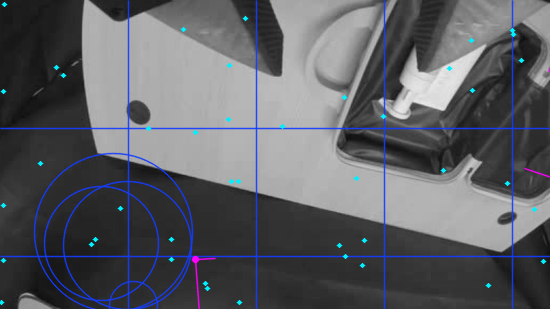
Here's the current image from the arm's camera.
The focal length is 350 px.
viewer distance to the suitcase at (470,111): 17.6 inches
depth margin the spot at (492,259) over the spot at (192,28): 19.9 inches
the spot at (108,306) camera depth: 19.8 inches
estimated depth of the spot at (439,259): 25.8 inches
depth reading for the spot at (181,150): 25.9 inches
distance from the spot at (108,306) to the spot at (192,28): 22.7 inches
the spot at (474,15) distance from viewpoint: 3.8 inches
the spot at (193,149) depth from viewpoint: 25.7 inches
